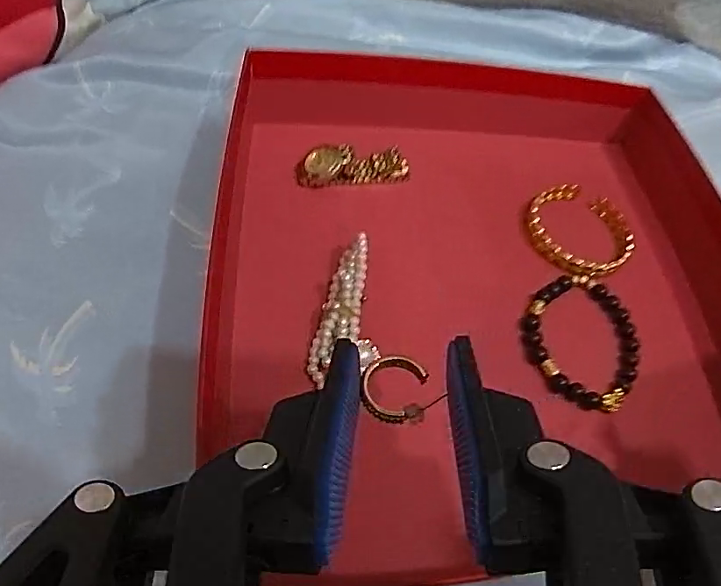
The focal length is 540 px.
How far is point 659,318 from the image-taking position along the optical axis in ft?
0.800

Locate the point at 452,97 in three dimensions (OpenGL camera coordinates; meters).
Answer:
(0.050, 0.108, -0.282)

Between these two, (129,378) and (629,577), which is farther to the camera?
(129,378)

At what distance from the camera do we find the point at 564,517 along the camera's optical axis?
66mm

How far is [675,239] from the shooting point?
268mm

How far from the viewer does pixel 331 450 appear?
8.5cm

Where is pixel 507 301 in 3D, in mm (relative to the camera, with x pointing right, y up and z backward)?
(67, -5, -241)

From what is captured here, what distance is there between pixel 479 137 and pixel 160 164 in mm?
181

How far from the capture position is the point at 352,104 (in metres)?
0.282

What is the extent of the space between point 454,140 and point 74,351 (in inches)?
8.95

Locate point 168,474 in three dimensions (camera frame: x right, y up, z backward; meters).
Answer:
(-0.070, -0.067, -0.180)

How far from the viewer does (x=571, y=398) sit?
0.215 m

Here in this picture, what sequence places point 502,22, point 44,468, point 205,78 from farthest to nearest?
1. point 502,22
2. point 205,78
3. point 44,468

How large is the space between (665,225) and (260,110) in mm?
240

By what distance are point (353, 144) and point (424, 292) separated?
9.8 centimetres

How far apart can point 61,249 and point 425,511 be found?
7.67 inches

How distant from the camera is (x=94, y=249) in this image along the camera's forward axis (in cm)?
23.0

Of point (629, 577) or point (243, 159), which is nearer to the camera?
point (629, 577)

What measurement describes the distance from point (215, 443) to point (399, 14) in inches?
11.82

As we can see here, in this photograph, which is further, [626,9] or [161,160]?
[626,9]

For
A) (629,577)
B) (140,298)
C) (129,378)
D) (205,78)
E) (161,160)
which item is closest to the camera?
(629,577)

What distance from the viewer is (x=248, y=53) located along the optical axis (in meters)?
0.248

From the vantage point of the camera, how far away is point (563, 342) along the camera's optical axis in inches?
9.09
